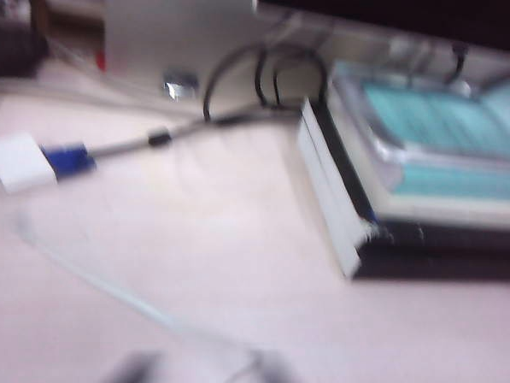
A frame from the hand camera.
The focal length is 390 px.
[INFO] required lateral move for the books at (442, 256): right
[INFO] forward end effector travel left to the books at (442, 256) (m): 0.223
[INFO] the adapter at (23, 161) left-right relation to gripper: left
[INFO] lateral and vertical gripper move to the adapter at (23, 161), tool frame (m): 0.182 to the left, 0.049 down
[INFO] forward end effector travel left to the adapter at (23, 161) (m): 0.245
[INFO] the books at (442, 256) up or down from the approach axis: down
